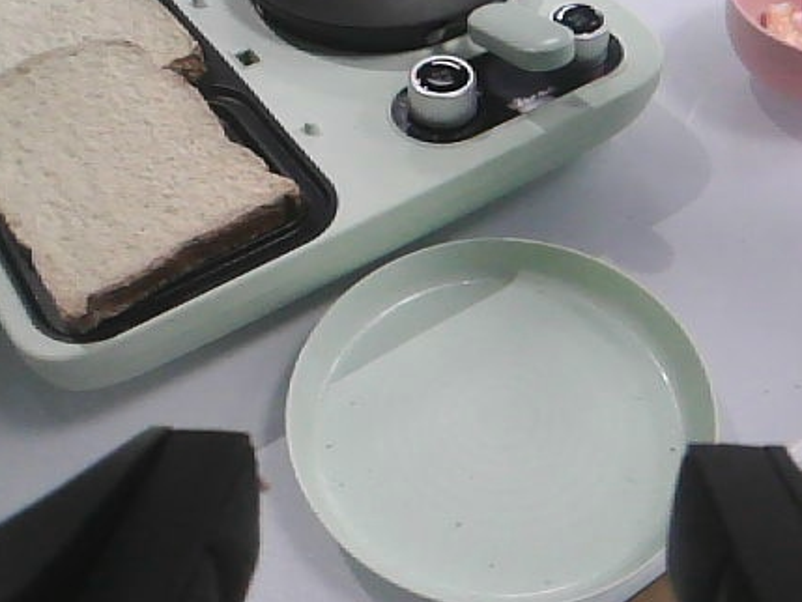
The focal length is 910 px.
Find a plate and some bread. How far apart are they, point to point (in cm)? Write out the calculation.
Plate: at (500, 399), depth ≈ 41.2 cm
Bread: at (101, 156), depth ≈ 39.9 cm
Gap in the image plane ≈ 20.3 cm
Depth gap = 41.2 - 39.9 = 1.3 cm
Straight-line distance = sqrt(gap in the image plane^2 + depth gap^2) = sqrt(20.3^2 + 1.3^2) = 20.3 cm
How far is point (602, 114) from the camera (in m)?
0.464
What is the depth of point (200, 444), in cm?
10.8
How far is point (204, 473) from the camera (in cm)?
10.2
